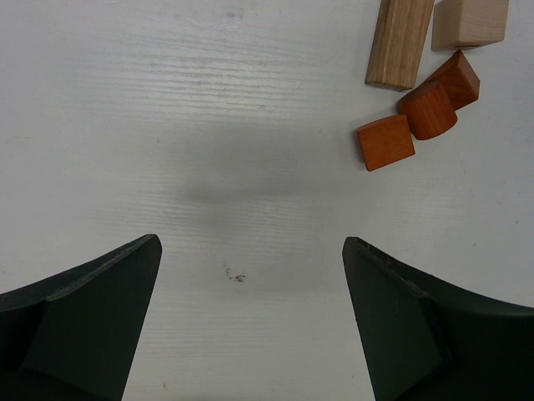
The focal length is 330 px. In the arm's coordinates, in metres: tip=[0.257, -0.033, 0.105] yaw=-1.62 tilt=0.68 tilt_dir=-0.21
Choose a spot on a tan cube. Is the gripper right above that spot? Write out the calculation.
Tan cube: at (465, 24)
Where the gripper would land: (240, 201)
Gap right in the picture ≈ 0.137 m
Gap up in the picture ≈ 0.115 m
Picture right, in the arm's axes = (cos(yaw), sin(yaw)) = (cos(-1.62), sin(-1.62)) = (-0.049, -0.999)
Picture up, in the arm's axes = (-sin(yaw), cos(yaw)) = (0.999, -0.049)
Move = gap right · picture right + gap up · picture up = 0.137 · (-0.049, -0.999) + 0.115 · (0.999, -0.049) = (0.108, -0.142) m
Goal = tip + move = (0.257, -0.033) + (0.108, -0.142) = (0.365, -0.175) m
Distance to move = √(0.108² + (-0.142)²) = 0.178 m
Lined up (within 0.02 m)? 0.178 ≥ 0.02, so no
